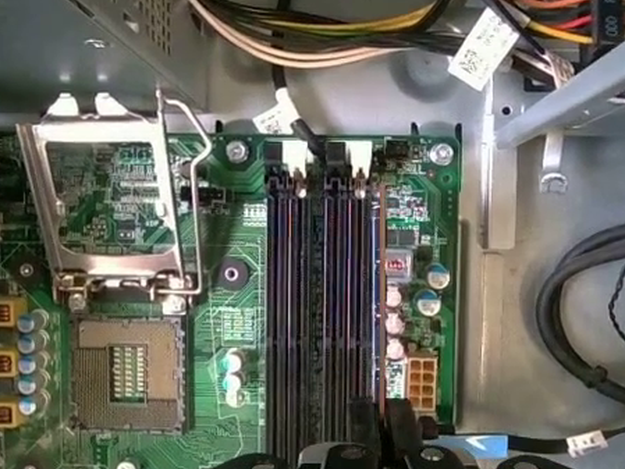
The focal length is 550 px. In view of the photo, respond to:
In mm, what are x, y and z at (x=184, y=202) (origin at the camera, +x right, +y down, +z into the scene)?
(-45, -11, 196)

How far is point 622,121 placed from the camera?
16.7 centimetres

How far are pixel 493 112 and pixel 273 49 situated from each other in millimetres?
80

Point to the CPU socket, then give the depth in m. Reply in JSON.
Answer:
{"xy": [130, 370], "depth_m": 0.199}

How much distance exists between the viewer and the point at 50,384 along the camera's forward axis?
0.20 metres

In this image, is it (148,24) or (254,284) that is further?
(254,284)

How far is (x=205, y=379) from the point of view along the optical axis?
198mm

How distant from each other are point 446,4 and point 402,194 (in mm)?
64

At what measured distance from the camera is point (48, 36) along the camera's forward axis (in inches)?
5.03

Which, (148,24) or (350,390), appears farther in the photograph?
(350,390)

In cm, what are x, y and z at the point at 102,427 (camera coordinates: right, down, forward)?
(-7.6, 7.0, 19.8)

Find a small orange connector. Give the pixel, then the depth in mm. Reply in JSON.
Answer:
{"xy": [422, 376], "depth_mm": 182}

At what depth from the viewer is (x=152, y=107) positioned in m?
0.18

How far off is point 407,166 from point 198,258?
0.08 meters

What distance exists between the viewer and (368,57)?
203 millimetres

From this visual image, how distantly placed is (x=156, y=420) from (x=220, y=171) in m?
0.09

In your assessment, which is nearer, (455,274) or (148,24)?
(148,24)

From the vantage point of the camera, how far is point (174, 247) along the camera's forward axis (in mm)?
186

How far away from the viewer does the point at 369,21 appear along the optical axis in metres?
0.20
